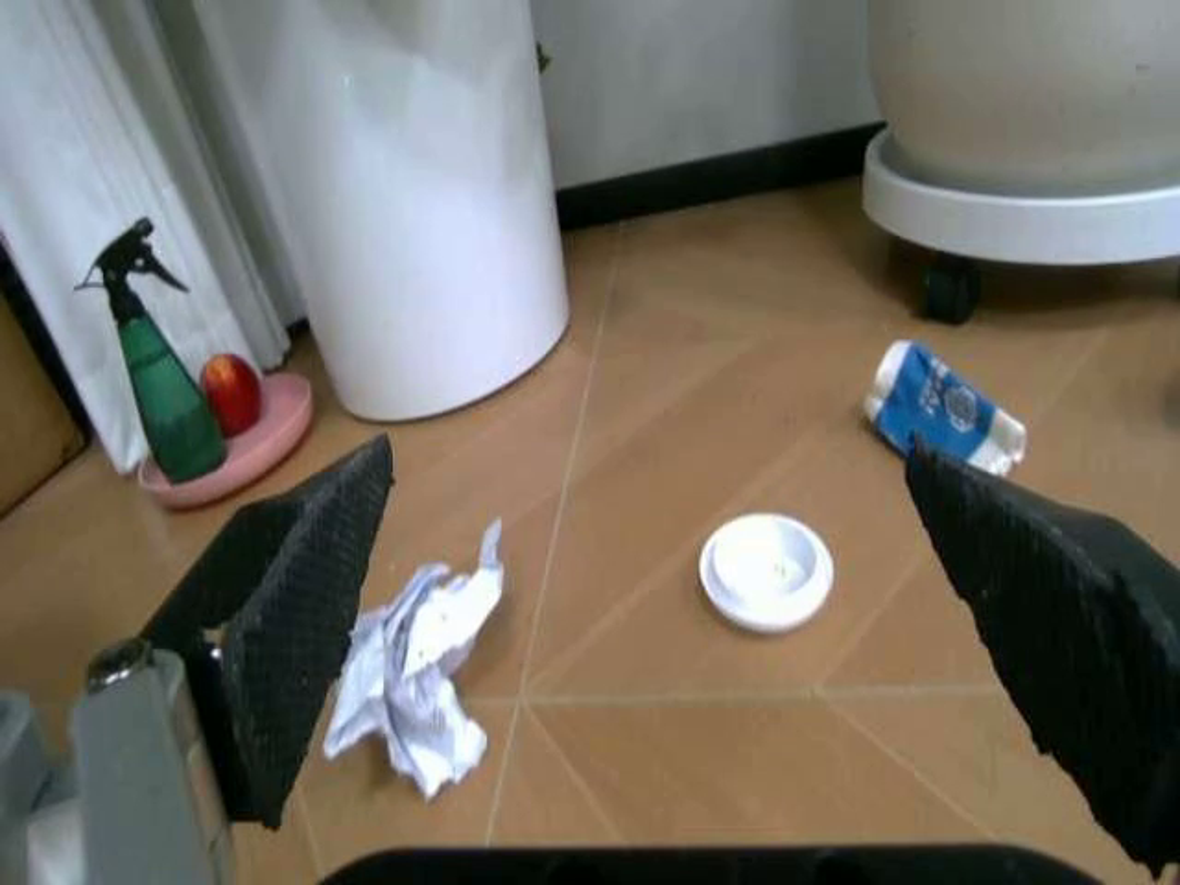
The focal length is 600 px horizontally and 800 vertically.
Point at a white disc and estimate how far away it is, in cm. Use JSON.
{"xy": [766, 568], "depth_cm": 46.5}
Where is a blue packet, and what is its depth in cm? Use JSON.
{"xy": [944, 410], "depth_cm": 49.8}
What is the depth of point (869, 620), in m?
0.426
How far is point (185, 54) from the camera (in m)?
0.838
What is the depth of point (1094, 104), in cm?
52.1
